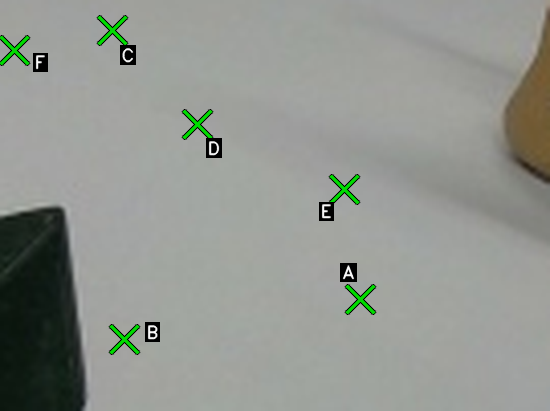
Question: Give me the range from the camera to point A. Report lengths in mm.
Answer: Approximately 254 mm

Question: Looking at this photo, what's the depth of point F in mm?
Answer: Approximately 371 mm

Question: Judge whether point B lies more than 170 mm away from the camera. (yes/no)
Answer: Yes

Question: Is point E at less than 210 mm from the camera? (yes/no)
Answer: No

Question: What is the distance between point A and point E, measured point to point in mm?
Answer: Approximately 54 mm

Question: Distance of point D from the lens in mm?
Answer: Approximately 330 mm

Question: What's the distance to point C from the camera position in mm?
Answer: Approximately 389 mm

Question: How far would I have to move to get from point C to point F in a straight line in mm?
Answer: Approximately 40 mm

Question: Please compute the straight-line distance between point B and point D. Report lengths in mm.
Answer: Approximately 110 mm

